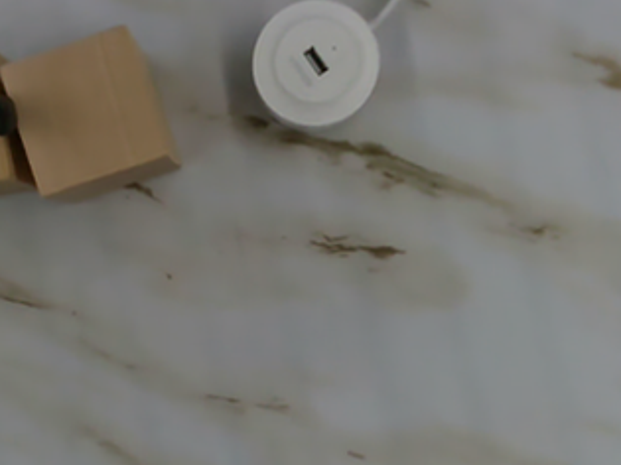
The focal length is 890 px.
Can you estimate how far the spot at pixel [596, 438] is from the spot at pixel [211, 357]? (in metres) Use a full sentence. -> The real-world distance between the spot at pixel [211, 357] and the spot at pixel [596, 438] is approximately 0.190 metres.
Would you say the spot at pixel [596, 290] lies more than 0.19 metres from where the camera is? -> Yes.
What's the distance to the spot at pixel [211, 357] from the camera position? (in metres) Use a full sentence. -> The spot at pixel [211, 357] appears at a camera distance of 0.443 metres.
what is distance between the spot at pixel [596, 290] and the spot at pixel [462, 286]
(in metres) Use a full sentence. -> The Euclidean distance from the spot at pixel [596, 290] to the spot at pixel [462, 286] measures 0.063 metres.
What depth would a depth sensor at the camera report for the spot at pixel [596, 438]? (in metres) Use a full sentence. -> Measured from the camera, the spot at pixel [596, 438] is 0.450 metres away.
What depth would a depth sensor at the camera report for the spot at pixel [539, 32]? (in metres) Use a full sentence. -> The range from the camera to the spot at pixel [539, 32] is 0.453 metres.
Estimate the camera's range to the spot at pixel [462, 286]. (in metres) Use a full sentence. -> Seen from the camera, the spot at pixel [462, 286] lies at a depth of 0.449 metres.
